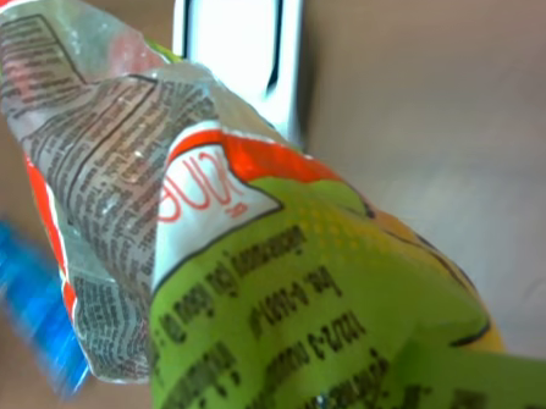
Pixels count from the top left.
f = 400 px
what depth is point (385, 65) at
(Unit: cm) About 29.3 centimetres
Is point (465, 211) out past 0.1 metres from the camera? Yes
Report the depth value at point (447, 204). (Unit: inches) About 10.4 inches
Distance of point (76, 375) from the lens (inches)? About 11.8 inches
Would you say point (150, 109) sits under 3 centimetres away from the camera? No
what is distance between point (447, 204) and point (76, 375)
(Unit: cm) About 30.1 centimetres
